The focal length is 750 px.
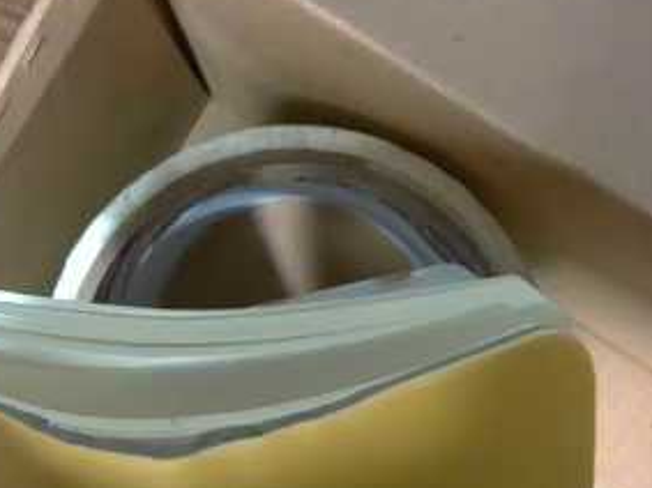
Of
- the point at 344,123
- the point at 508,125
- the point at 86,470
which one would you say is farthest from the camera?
the point at 344,123

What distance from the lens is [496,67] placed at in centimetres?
11.8

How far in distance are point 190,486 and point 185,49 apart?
112mm

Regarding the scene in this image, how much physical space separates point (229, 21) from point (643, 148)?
0.069m

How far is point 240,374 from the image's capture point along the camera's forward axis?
76 millimetres

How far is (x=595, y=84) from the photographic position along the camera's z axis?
12.5 cm

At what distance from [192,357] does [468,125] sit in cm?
5.9

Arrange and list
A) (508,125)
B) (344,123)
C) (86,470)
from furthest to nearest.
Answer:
(344,123) → (508,125) → (86,470)

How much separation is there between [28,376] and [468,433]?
0.045 meters

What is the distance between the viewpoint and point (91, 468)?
0.220 ft

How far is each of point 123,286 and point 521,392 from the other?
8.0cm

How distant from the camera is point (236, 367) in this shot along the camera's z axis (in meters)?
0.076

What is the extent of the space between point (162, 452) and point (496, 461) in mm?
33

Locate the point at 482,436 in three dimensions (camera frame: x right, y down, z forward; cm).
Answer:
(1.5, 1.9, 7.4)

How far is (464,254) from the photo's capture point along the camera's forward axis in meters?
0.129

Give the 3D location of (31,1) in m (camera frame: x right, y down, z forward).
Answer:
(-0.083, -0.068, 0.208)

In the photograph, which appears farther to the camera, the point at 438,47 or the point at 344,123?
the point at 344,123

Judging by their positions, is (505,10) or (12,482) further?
(505,10)

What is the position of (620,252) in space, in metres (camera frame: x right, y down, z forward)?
(0.048, 0.002, 0.128)

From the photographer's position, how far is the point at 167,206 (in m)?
0.131

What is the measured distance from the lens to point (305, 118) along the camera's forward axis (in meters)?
0.155

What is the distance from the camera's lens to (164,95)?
0.518 feet
